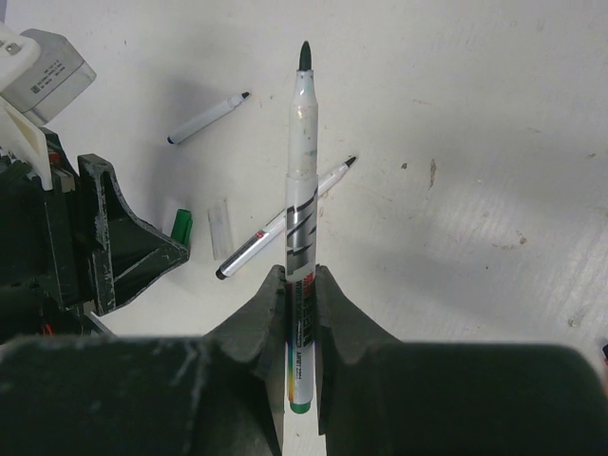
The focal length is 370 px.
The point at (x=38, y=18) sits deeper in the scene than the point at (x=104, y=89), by 73 millimeters.
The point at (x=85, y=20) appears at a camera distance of 387 millimeters.
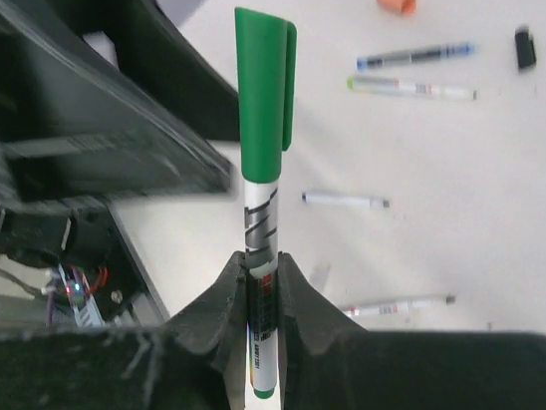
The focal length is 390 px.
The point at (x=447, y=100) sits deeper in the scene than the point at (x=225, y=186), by 234 millimeters.
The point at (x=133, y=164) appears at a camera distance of 139 millimeters.
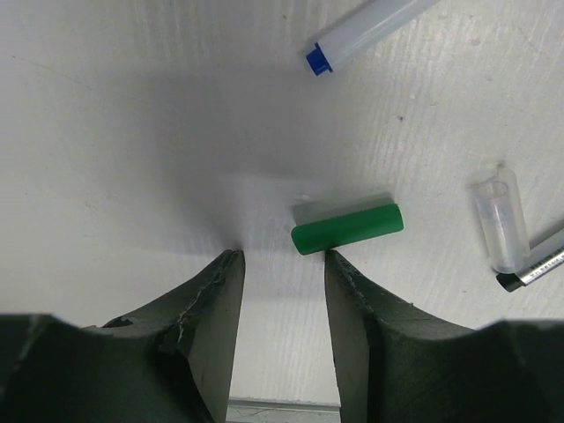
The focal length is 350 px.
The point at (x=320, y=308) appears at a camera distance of 169 millimeters.
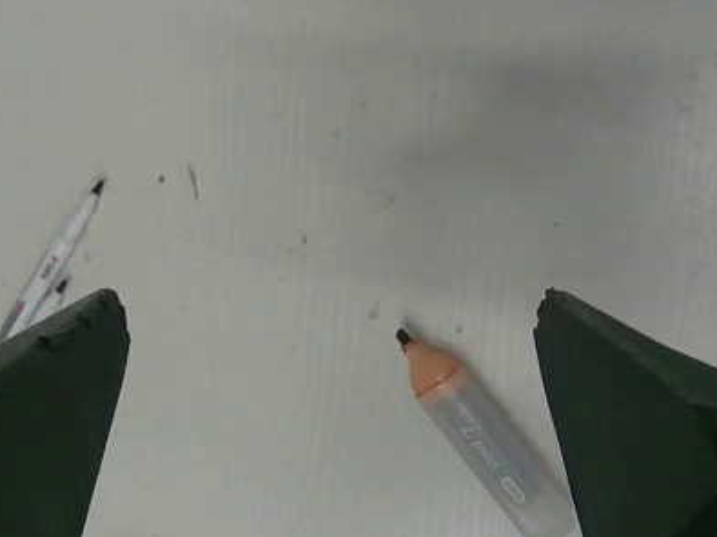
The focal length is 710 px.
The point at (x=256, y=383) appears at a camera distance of 329 millimeters.
